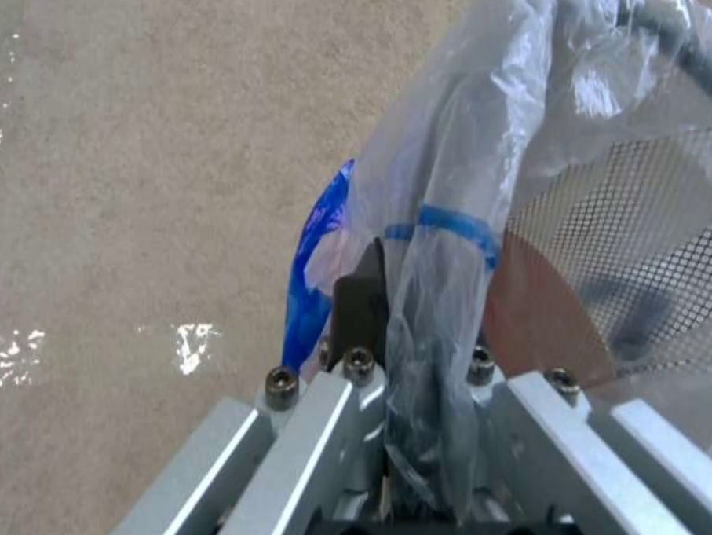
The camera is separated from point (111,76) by 48.8 centimetres.
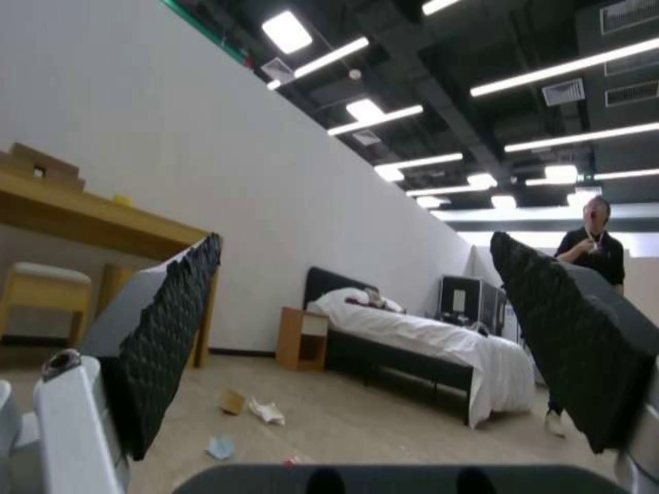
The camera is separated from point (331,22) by 484.6 centimetres.
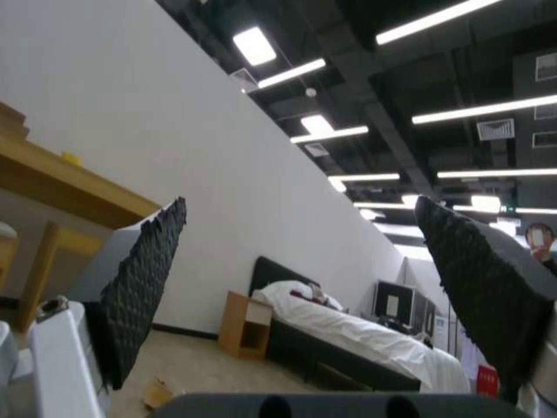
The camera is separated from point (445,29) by 367.4 centimetres.
